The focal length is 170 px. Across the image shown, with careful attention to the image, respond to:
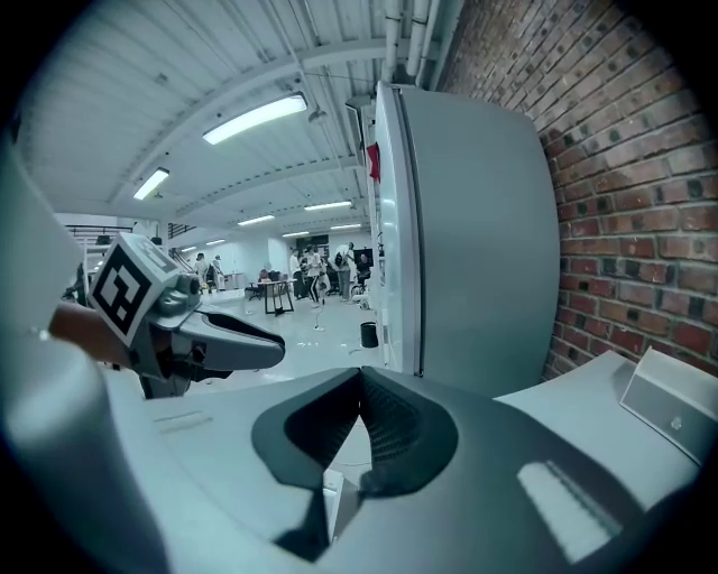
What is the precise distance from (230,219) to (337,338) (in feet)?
13.916

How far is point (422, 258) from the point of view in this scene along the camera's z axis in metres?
0.369

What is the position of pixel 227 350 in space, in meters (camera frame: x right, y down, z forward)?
(-0.113, 0.055, 0.114)

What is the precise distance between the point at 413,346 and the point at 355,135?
2.413 m

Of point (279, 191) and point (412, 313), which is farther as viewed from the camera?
point (279, 191)

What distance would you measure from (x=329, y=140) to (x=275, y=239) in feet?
8.470

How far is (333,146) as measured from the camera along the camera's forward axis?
2252 millimetres

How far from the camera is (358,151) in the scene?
2.069 m

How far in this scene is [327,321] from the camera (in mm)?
2768

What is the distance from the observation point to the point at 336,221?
3.733m

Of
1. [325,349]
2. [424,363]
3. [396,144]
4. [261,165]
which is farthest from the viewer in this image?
[261,165]

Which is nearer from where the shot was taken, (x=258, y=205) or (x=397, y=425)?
(x=397, y=425)

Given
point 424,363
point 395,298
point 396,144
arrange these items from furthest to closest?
point 395,298, point 424,363, point 396,144

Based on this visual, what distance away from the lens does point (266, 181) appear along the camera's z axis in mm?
2779

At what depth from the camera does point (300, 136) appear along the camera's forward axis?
191.6cm

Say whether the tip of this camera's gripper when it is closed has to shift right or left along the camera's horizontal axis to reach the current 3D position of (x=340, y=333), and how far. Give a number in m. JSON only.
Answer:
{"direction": "left", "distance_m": 0.292}

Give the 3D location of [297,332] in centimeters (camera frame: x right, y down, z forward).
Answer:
(-95.4, 71.2, 238.3)

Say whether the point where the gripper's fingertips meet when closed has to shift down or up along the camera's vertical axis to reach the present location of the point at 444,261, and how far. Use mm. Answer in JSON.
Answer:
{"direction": "up", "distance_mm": 106}

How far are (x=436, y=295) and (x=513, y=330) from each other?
27.5 cm

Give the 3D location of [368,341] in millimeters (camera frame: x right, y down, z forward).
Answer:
(78, 654, 1891)

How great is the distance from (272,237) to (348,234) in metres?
1.884

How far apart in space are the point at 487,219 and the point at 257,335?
0.510 meters

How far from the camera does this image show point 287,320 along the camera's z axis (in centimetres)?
290.0

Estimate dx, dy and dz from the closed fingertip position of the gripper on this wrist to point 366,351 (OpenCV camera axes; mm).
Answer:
(57, 693, 1705)

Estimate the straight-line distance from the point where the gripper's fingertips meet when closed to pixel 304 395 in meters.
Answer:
0.044

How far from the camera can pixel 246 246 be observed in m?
3.772

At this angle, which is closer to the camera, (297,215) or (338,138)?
(338,138)
